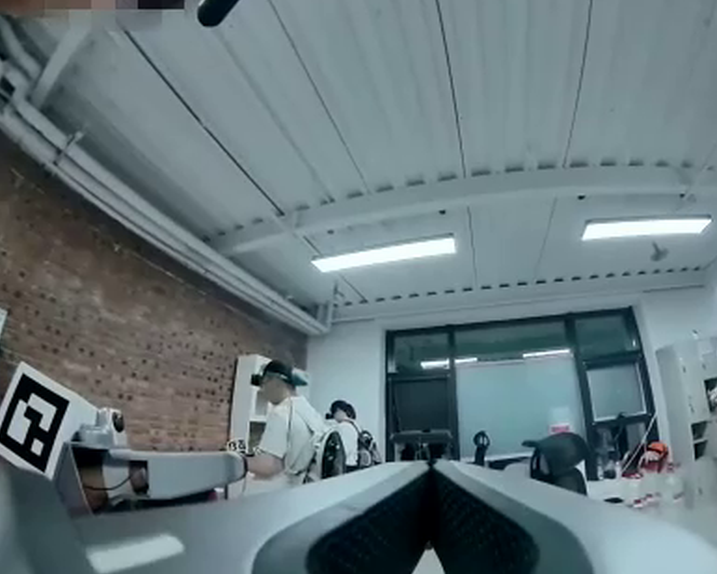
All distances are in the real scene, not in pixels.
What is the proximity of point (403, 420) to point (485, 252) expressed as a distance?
2.38 m

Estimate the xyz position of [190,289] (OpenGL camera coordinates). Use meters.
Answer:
(-1.571, 0.002, -2.584)

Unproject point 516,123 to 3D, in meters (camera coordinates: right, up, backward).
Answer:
(0.886, 1.021, -1.410)

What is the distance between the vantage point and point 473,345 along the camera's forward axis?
3449 mm

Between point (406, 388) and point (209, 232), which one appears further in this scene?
point (406, 388)

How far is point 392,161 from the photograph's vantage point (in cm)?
185.2

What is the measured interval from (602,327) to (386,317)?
2966mm

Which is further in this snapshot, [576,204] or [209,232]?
[209,232]

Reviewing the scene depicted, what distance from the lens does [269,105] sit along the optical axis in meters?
1.56

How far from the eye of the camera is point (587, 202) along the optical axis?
176.5 cm

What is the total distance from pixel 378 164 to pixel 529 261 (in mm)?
1929

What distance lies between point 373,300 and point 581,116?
3141 mm

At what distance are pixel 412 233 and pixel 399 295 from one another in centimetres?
129.5

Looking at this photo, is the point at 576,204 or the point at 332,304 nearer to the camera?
the point at 576,204

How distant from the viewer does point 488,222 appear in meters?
2.23

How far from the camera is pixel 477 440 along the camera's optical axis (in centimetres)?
239.0

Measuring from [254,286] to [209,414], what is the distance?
128.8 centimetres

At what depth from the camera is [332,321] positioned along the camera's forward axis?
403.5 centimetres

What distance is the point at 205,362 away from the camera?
258.6cm

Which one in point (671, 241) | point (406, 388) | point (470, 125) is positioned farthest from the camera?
point (406, 388)

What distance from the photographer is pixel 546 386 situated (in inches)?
110.02

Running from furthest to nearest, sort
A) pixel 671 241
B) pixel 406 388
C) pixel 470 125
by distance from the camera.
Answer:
pixel 406 388, pixel 671 241, pixel 470 125

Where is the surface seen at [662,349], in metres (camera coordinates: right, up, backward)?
(3.308, -0.611, -1.901)
